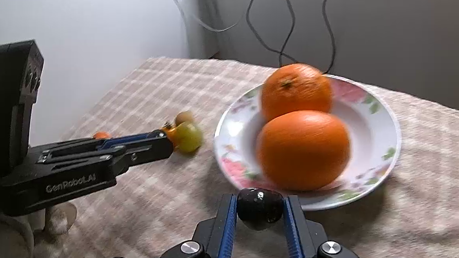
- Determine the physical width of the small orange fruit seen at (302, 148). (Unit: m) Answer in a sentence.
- To fit around the small orange fruit seen at (302, 148), the fingers should spread 0.074 metres.
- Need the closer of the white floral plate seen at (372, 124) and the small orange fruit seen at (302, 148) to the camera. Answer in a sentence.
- In the comparison between the white floral plate seen at (372, 124) and the small orange fruit seen at (302, 148), the closer to the camera is the small orange fruit.
